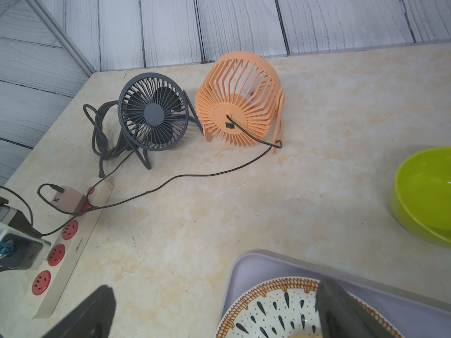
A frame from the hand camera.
**Question:** Does the TCP fall short of the orange desk fan after 42 cm along its heading? Write 1 for yes and 0 for no.
**Answer:** 0

**Question:** Does the TCP fall short of the green bowl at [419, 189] after 12 cm along its heading? Write 1 for yes and 0 for no.
**Answer:** 1

**Question:** Which side of the fingers is the orange desk fan on, and how far over, in centimetres? Use signs: + is right.
**Answer:** +5.0

**Question:** As viewed from the wrist camera, by how much is the orange desk fan above or below the gripper's line, in centimetres? Use signs: + is down.
**Answer:** -7.1

**Question:** So is the green bowl left of the fingers, or right of them?
**Answer:** right

